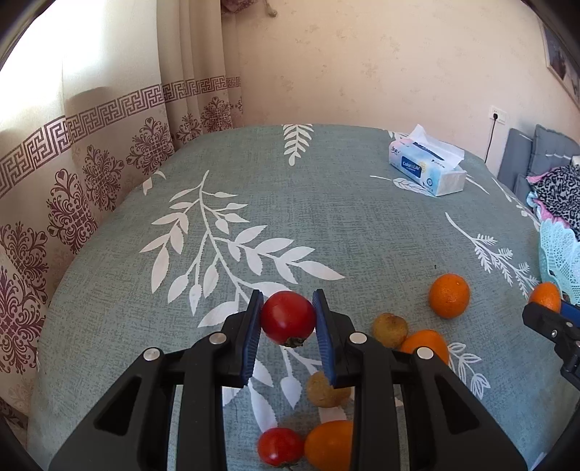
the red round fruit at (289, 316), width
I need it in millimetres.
Close to 26 millimetres.
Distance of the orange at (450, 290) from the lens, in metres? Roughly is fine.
It's about 0.14 metres away.
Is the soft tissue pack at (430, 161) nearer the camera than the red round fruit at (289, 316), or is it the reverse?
The red round fruit, it seems.
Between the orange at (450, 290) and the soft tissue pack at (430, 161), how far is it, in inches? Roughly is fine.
9 inches or so.
